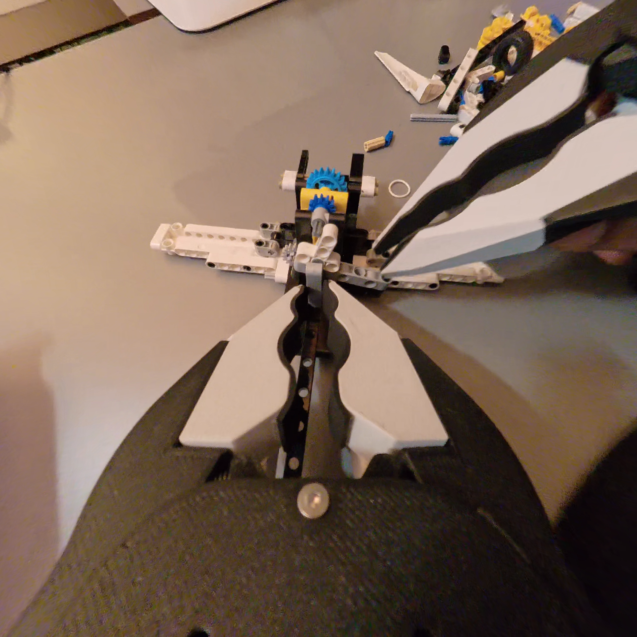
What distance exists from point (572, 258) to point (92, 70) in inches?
18.21

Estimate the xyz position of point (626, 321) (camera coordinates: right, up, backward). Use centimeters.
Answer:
(19.4, -0.2, -16.8)

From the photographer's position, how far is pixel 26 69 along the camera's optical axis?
27.2 cm

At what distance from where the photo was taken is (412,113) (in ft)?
0.79

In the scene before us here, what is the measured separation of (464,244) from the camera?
10.9 centimetres

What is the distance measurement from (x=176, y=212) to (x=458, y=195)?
194mm

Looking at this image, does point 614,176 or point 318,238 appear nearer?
point 614,176

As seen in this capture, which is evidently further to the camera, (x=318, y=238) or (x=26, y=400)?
(x=26, y=400)

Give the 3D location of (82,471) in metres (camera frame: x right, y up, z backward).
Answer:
(-0.128, -0.083, -0.145)

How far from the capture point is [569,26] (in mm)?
268

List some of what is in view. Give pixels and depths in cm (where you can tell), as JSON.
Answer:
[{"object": "brick model", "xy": [320, 213], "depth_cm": 12.7}, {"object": "grey connector", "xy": [315, 275], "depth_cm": 13.2}, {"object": "white ring", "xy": [399, 188]}, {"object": "tan-and-blue pin", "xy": [377, 141], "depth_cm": 21.9}]

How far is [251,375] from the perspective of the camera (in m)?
0.08

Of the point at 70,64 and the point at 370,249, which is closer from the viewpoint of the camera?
the point at 370,249

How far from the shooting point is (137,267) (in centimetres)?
18.9

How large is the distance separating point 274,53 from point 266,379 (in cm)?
34.9

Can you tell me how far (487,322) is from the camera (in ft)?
0.56

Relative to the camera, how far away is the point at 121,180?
0.716ft

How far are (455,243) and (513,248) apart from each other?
2.0 cm
